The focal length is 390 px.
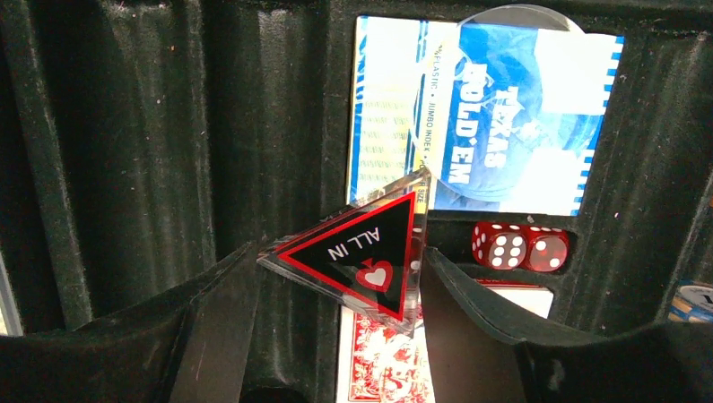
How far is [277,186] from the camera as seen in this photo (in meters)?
0.15

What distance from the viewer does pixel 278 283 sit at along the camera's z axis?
174mm

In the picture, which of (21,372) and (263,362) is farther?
(263,362)

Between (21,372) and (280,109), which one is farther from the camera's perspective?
(280,109)

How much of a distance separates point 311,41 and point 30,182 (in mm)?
104

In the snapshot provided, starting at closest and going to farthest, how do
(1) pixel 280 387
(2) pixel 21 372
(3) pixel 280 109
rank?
(2) pixel 21 372
(3) pixel 280 109
(1) pixel 280 387

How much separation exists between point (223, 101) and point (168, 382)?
94 millimetres

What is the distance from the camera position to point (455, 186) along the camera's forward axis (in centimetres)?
14.1

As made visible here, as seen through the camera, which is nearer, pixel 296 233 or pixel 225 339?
pixel 225 339

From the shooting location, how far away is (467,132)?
0.13 m

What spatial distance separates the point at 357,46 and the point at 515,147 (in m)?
0.07

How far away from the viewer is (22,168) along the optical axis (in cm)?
12.4

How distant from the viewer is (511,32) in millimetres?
123

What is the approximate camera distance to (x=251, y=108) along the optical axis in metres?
0.14

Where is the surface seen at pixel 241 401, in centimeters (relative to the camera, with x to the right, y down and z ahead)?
(-5.6, 9.7, 18.6)

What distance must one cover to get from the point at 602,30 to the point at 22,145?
0.19 meters

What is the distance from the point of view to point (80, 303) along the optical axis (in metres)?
0.14

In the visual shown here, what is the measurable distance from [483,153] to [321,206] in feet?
0.20

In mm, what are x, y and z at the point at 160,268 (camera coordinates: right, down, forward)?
(-85, 29, 168)

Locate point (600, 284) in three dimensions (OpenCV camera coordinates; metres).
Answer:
(0.117, 0.040, 0.186)

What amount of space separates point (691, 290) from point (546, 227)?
8.4 centimetres

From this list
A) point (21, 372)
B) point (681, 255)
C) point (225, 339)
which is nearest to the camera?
point (21, 372)

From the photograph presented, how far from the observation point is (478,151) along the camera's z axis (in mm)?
137
